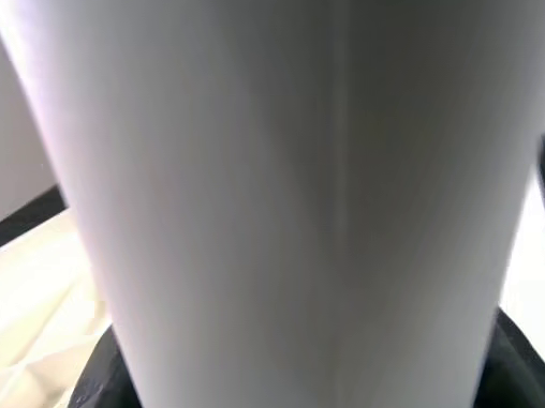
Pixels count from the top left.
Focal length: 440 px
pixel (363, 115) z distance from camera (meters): 0.040
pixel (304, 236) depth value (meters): 0.045
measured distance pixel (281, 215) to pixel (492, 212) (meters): 0.025
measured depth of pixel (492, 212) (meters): 0.050
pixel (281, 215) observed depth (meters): 0.044
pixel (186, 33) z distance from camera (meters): 0.037
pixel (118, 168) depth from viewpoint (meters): 0.045
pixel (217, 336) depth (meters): 0.052
